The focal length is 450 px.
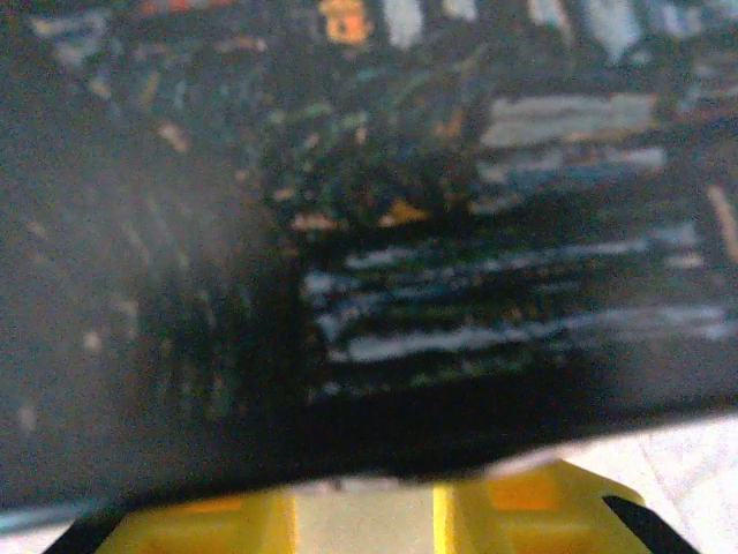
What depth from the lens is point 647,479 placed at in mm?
108

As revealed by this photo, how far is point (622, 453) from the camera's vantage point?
10.9cm

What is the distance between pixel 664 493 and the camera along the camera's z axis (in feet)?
0.35

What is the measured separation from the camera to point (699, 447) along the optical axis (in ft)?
0.36
